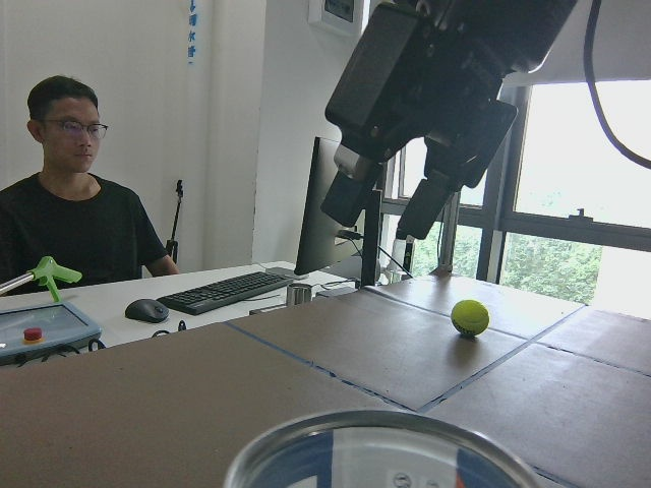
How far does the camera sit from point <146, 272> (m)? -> As far as I can tell, point <146, 272> is 1.68m from the camera.
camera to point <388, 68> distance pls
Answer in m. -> The depth of point <388, 68> is 0.24m.
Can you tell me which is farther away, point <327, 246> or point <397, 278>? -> Of point <327, 246> and point <397, 278>, the one farther from the camera is point <397, 278>.
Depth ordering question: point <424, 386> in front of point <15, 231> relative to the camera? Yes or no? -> yes
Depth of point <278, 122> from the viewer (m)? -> From where the picture was taken, point <278, 122> is about 2.49m away.
